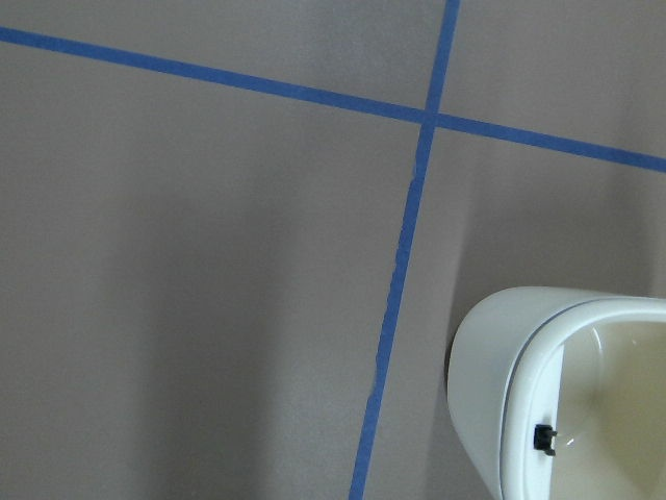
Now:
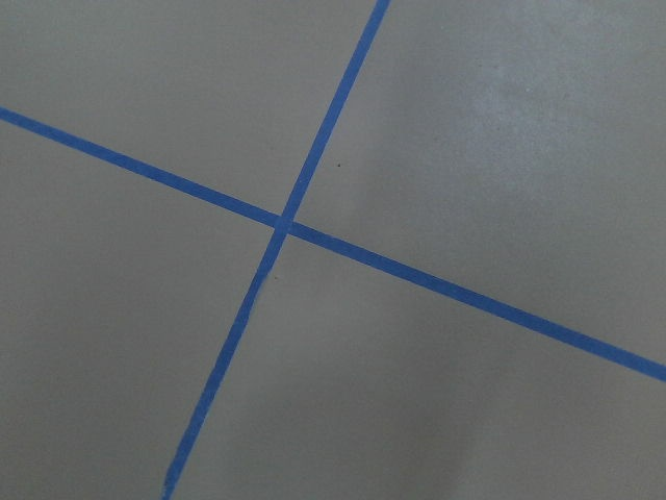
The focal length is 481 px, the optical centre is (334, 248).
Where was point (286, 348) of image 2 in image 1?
out of view
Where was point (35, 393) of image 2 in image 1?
out of view
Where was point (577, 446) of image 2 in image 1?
[190, 162]
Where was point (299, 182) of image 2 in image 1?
out of view
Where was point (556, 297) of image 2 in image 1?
[155, 32]
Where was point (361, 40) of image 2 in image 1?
out of view
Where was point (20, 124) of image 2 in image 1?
out of view
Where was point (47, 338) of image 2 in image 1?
out of view
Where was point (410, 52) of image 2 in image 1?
out of view
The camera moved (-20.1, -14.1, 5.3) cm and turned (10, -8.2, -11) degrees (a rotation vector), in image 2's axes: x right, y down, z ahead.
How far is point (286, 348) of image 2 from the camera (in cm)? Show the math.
Same point in image 1: out of view, so can't triangulate
Depth ≈ 34.1 cm
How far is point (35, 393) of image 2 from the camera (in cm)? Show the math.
Same point in image 1: out of view, so can't triangulate
Depth ≈ 35.5 cm
